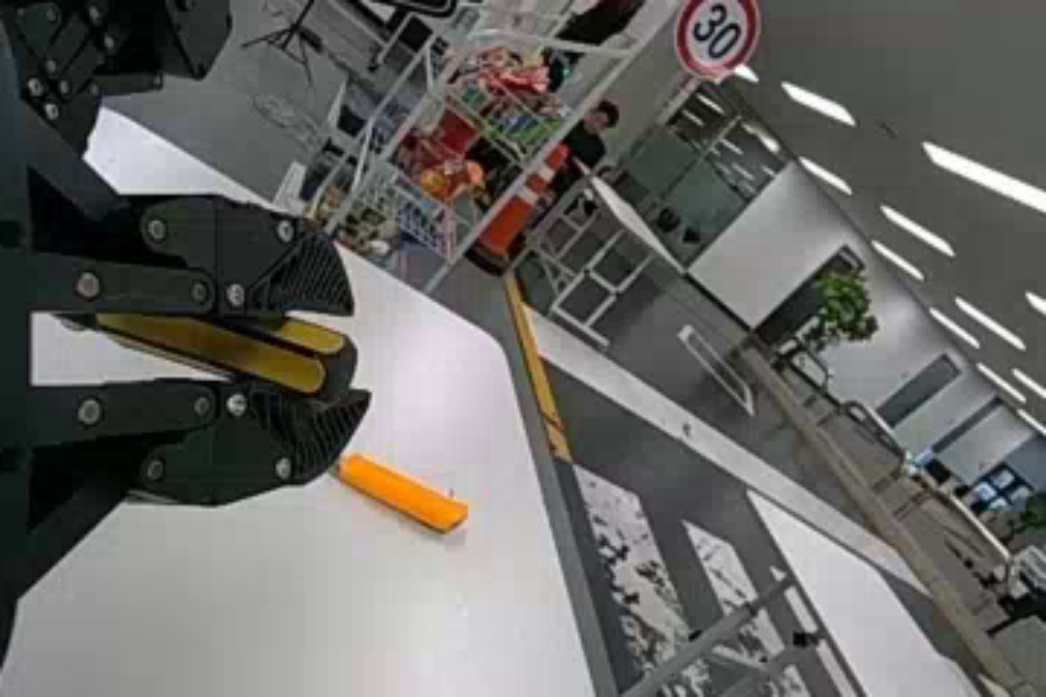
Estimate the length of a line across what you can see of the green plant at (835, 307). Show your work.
Physical size ≈ 78.0 cm
Edges: (828, 273), (843, 341)
Apparent size = √((843 - 828)² + (341 - 273)²) = 70 px
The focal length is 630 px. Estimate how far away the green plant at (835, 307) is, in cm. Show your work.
Depth = focal length · physical size / apparent size = 630 · 78.0 / 70 = 702.0 cm
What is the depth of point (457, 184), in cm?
155.4
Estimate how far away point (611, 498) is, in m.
2.62
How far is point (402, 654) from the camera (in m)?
0.45
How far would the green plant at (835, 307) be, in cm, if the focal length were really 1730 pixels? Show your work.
Depth = focal length · physical size / apparent size = 1730 · 78.0 / 70 = 1927.7 cm
